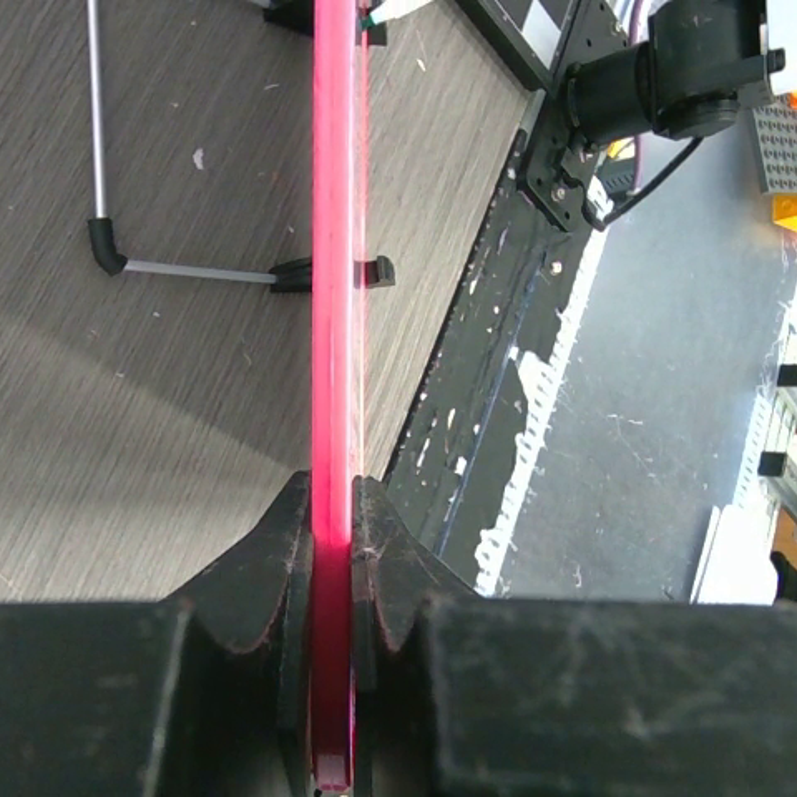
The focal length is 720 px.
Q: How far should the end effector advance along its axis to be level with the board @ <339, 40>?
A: roughly 25 mm
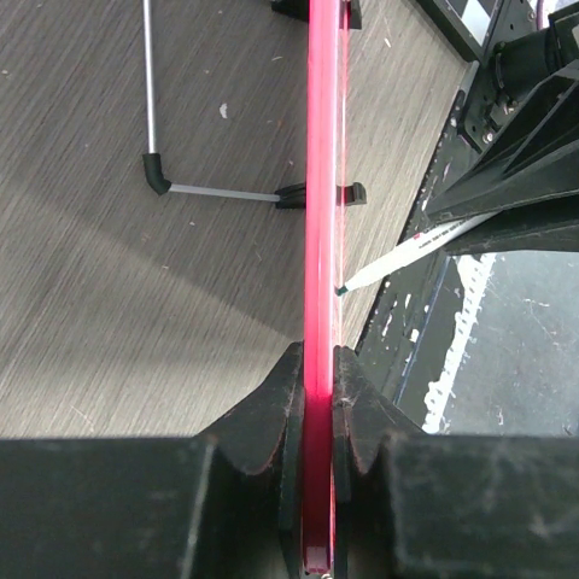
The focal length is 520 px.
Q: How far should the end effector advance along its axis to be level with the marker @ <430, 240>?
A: roughly 85 mm
